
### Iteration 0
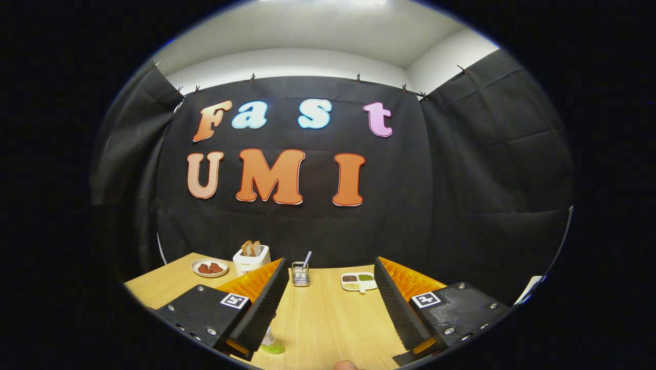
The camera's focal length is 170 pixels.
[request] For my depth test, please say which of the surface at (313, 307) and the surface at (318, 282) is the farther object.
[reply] surface at (318, 282)
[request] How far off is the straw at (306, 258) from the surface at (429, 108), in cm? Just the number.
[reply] 130.1
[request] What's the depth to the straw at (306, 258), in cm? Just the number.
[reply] 66.2
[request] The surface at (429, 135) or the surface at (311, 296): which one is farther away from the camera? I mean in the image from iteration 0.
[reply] surface at (429, 135)

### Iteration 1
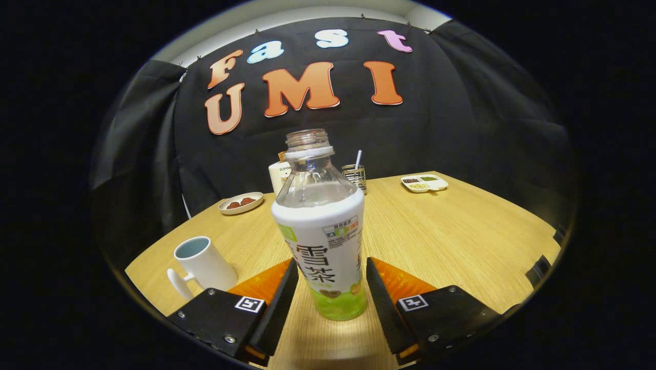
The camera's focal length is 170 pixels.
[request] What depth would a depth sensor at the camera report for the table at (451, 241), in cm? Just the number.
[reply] 23.5
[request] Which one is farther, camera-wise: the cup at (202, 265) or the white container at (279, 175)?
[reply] white container
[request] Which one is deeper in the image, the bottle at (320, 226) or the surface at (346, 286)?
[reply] surface at (346, 286)

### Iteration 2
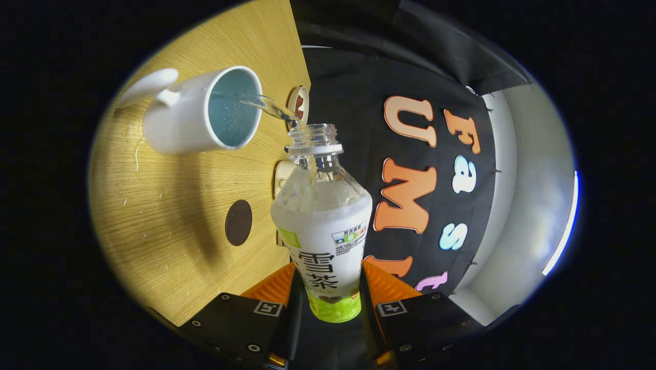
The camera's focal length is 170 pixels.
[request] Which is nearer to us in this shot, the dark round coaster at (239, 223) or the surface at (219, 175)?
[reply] surface at (219, 175)
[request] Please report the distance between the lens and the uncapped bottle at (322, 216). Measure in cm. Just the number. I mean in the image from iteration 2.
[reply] 7.8
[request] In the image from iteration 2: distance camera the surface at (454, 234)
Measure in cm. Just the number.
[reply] 76.1
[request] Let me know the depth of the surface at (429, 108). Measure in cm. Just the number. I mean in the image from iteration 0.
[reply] 90.2
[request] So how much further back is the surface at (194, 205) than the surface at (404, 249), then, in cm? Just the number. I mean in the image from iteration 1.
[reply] 61.2
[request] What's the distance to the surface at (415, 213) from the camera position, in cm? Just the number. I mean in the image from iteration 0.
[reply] 85.6
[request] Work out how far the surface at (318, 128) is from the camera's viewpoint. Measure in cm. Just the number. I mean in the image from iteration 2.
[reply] 8.2
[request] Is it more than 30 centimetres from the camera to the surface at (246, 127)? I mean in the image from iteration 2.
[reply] No.
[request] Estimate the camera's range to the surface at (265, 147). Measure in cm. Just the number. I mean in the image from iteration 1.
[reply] 72.3
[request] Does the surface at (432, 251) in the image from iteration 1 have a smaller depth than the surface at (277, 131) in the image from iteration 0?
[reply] Yes.
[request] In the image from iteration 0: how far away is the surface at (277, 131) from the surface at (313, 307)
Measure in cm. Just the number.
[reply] 92.0
